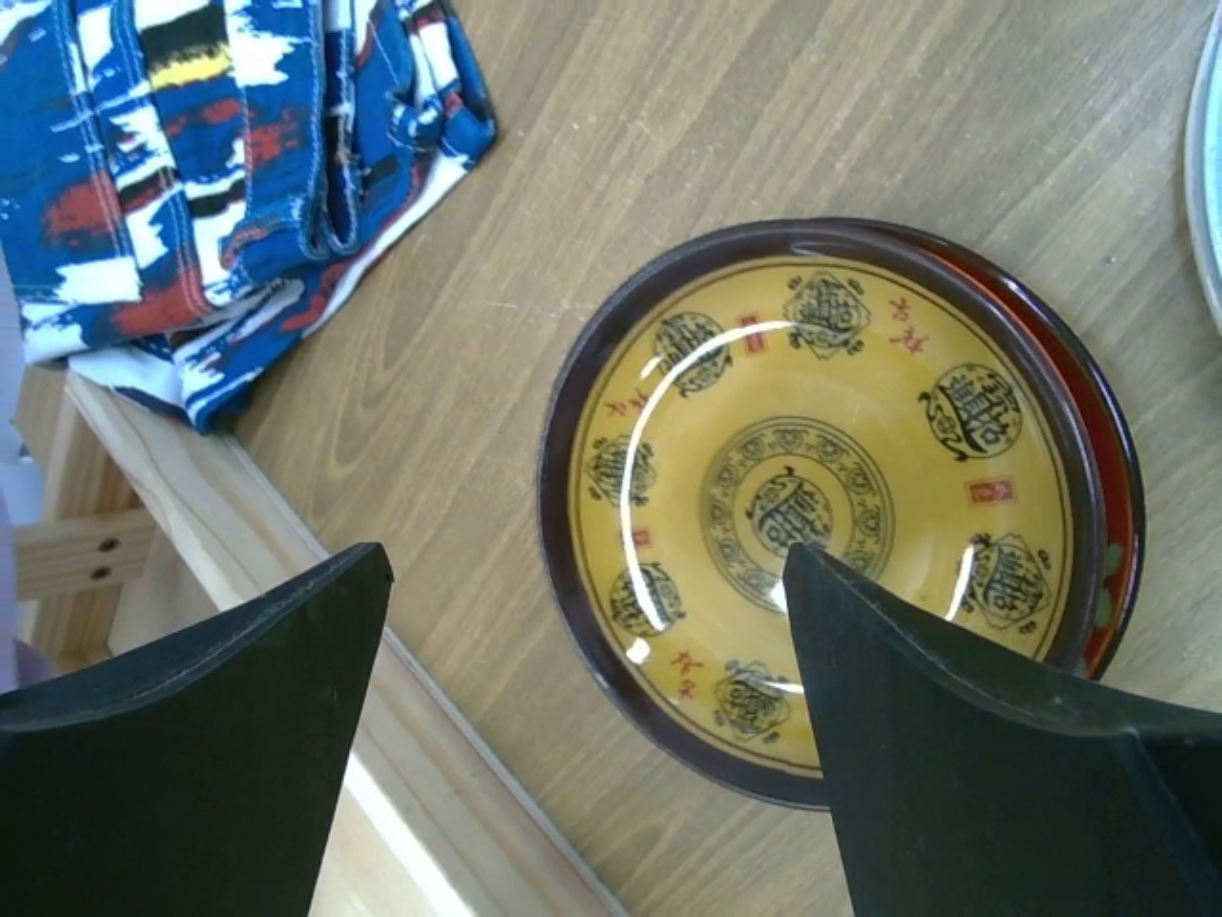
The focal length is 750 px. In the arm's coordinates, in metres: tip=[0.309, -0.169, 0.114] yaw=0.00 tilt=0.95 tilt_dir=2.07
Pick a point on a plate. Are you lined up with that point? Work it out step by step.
Plate: at (795, 381)
Going straight down, the gripper lands at: (743, 515)
Error right in the image ≈ 0.015 m
Error up in the image ≈ 0.038 m
Image right, in the arm's axes = (cos(yaw), sin(yaw)) = (cos(0.00), sin(0.00)) = (1.000, 0.000)
Image up, in the arm's axes = (-sin(yaw), cos(yaw)) = (0.000, 1.000)
Move = error right · image right + error up · image up = 0.015 · (1.000, 0.000) + 0.038 · (0.000, 1.000) = (0.015, 0.038) m
New position = tip + move = (0.309, -0.169) + (0.015, 0.038) = (0.324, -0.131) m
Length of the move = √(0.015² + 0.038²) = 0.041 m
Lined up (within 0.02 m)? 0.041 ≥ 0.02, so no
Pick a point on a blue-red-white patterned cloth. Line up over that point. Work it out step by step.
Blue-red-white patterned cloth: at (214, 161)
Going straight down, the gripper lands at: (743, 515)
Error right in the image ≈ -0.233 m
Error up in the image ≈ 0.135 m
Image right, in the arm's axes = (cos(yaw), sin(yaw)) = (cos(0.00), sin(0.00)) = (1.000, 0.000)
Image up, in the arm's axes = (-sin(yaw), cos(yaw)) = (0.000, 1.000)
Move = error right · image right + error up · image up = -0.233 · (1.000, 0.000) + 0.135 · (0.000, 1.000) = (-0.233, 0.135) m
New position = tip + move = (0.309, -0.169) + (-0.233, 0.135) = (0.076, -0.034) m
Length of the move = √((-0.233)² + 0.135²) = 0.269 m
Already lined up (within 0.02 m)? 0.269 ≥ 0.02, so no
